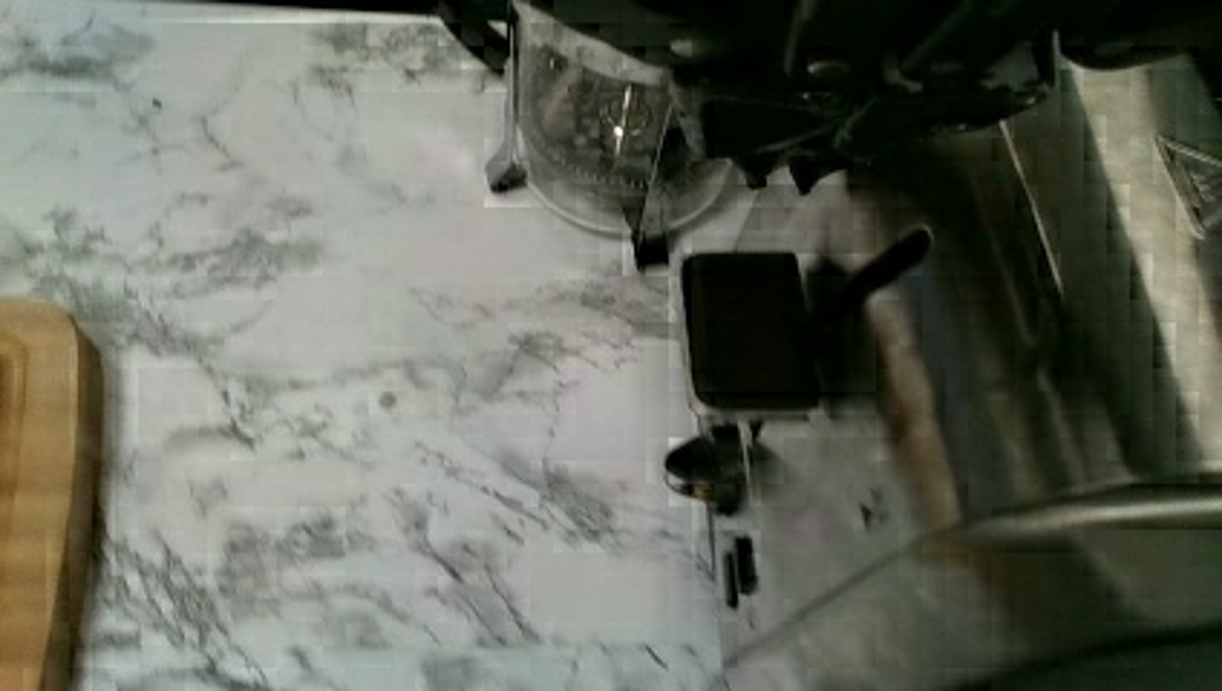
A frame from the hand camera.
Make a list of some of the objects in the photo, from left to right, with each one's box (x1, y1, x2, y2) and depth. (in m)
- wooden cutting board: [0, 299, 101, 691]; 0.289 m
- clear glass bowl: [516, 3, 729, 236]; 0.318 m
- small black object: [666, 426, 746, 515]; 0.256 m
- small black object: [680, 253, 819, 412]; 0.187 m
- small black object: [723, 550, 741, 610]; 0.252 m
- small black object: [735, 536, 758, 596]; 0.238 m

